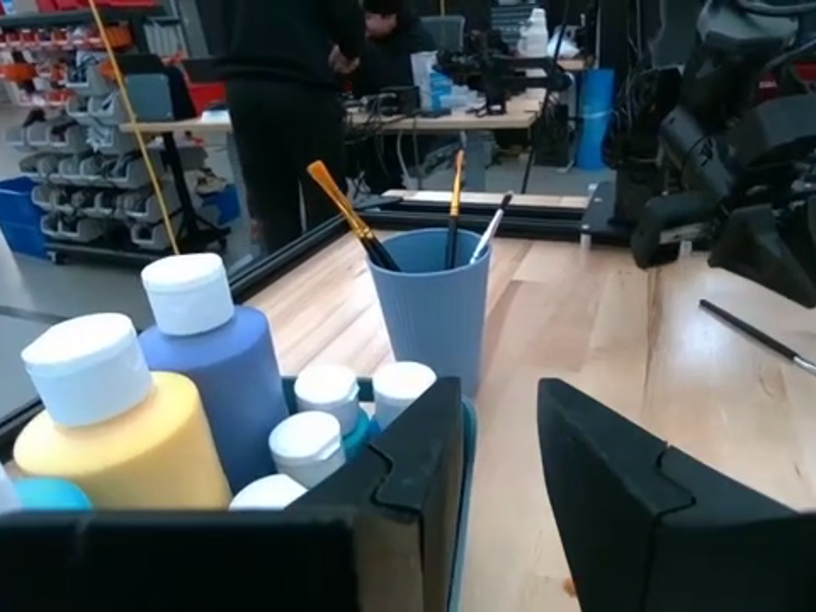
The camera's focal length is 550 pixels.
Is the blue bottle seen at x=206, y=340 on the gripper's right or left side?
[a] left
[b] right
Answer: a
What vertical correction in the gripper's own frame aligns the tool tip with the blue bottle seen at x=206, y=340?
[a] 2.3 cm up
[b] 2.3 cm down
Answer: b
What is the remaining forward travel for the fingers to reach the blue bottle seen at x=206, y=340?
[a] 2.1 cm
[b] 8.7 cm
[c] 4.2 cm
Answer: b
